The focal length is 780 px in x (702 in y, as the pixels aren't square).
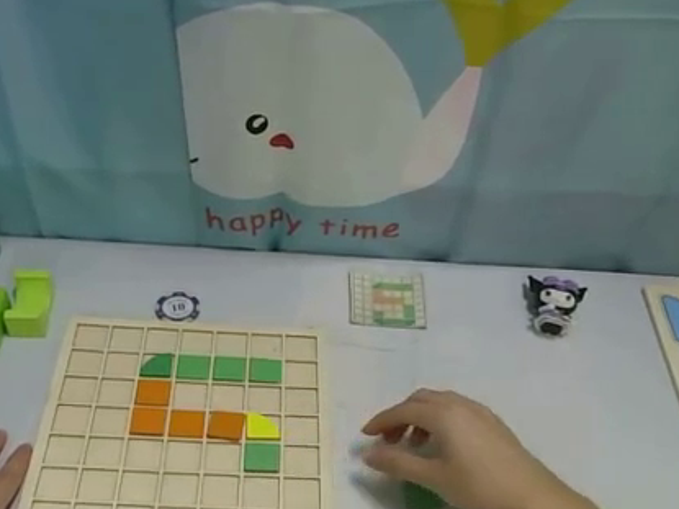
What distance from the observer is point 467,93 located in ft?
2.00

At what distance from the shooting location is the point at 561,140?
655 mm

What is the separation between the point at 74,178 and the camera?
2.188 feet

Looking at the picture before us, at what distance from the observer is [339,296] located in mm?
715

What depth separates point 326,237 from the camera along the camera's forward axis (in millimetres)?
727

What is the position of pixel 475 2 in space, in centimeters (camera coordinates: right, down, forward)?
(9.1, -18.8, 55.4)

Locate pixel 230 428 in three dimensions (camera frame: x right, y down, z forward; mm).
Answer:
(-85, 150, 588)

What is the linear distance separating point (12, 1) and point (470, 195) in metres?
0.40

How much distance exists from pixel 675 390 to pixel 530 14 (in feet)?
1.19

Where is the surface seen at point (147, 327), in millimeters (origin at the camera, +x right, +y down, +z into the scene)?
(-167, 70, 658)

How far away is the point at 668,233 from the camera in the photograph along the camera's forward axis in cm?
76.3

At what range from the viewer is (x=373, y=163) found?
65.7 centimetres

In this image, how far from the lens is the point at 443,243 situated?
75.7cm

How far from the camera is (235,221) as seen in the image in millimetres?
709
